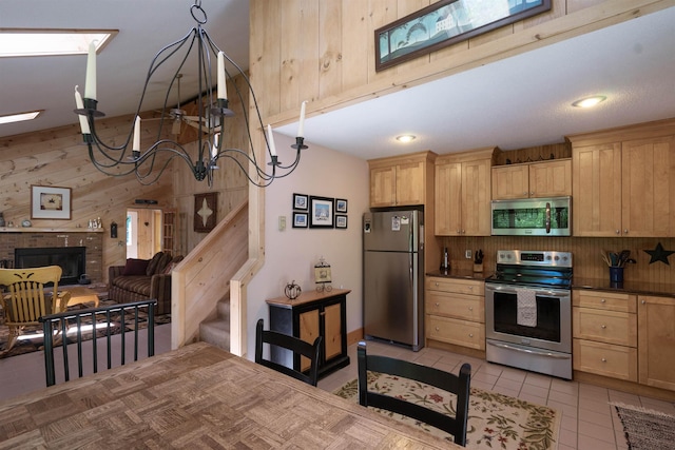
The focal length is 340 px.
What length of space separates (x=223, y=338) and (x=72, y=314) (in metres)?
1.72

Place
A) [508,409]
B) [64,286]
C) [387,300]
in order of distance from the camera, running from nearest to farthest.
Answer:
[508,409] < [387,300] < [64,286]

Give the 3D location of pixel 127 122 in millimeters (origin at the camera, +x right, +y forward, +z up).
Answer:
(-4919, 7875, 2392)

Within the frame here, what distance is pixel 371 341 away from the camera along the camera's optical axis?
4348 mm

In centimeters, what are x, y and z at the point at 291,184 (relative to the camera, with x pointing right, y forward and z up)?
(-47, 348, 41)

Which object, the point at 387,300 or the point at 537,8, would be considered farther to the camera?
the point at 387,300

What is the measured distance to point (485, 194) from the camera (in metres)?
4.00

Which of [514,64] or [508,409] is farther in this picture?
[508,409]

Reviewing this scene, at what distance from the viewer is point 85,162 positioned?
7.48 meters

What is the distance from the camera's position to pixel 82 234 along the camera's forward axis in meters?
7.41

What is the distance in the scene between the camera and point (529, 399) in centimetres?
287

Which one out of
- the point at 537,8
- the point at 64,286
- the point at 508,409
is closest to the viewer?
the point at 537,8

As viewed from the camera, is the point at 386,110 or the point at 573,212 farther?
the point at 573,212

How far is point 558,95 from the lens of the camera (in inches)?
96.3

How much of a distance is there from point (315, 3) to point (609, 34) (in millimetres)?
2062

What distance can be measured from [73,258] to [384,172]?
7077 millimetres

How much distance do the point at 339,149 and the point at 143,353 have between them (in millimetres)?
3274

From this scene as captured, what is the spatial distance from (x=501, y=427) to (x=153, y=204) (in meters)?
8.47

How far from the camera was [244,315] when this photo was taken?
2.96 m

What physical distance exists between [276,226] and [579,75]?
103 inches

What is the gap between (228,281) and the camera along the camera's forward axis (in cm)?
404

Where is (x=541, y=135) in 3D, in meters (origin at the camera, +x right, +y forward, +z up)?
(2.11, 3.48, 0.93)

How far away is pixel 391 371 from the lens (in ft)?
4.50
